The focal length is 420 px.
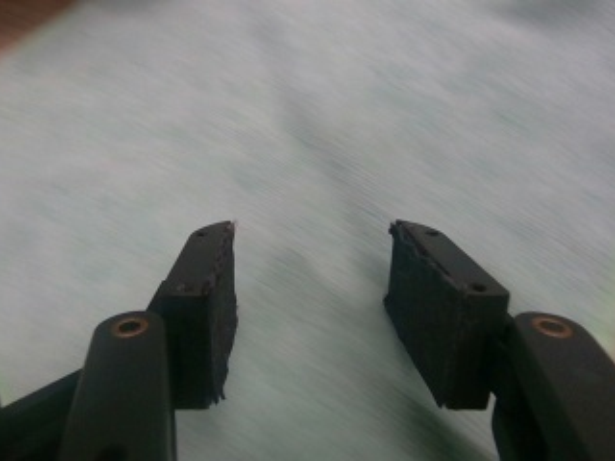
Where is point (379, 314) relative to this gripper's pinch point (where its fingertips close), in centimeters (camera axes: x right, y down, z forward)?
(1.9, 1.6, 0.2)

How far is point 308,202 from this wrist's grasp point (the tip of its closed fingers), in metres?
0.03

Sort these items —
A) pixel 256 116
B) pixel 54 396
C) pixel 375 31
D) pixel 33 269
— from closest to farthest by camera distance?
pixel 54 396, pixel 33 269, pixel 256 116, pixel 375 31

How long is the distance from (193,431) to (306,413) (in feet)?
0.09

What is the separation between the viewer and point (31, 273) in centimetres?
12.7

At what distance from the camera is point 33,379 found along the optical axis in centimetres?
10.9

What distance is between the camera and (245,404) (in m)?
0.10

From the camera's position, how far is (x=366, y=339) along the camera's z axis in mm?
111

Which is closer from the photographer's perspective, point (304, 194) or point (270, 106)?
point (304, 194)

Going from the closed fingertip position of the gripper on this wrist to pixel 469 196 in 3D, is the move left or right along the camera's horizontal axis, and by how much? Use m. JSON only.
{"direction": "right", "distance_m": 0.049}

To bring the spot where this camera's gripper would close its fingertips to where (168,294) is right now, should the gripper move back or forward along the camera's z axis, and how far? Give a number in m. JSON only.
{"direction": "back", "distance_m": 0.042}

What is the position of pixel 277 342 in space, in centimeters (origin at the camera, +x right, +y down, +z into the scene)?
(-0.8, 3.0, 11.2)

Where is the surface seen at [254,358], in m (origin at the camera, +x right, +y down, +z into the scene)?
(-0.014, 0.034, 0.110)

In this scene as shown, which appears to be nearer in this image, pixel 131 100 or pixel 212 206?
pixel 212 206

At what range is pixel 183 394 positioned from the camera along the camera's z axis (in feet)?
0.24

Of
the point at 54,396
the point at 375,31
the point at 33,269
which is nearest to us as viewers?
the point at 54,396

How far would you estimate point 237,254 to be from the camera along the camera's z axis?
0.415 ft

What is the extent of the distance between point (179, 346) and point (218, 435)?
0.04 meters

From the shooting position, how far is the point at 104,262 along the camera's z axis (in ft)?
0.42

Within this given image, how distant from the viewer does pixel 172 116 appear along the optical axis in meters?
0.16

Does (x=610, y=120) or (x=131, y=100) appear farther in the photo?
(x=131, y=100)

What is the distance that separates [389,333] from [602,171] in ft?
0.28

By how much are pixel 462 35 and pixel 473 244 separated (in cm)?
9.9

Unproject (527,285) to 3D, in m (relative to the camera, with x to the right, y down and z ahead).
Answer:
(0.059, 0.015, 0.116)

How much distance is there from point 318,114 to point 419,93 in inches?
1.52

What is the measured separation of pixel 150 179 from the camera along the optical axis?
5.69 inches

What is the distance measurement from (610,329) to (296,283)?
80 millimetres
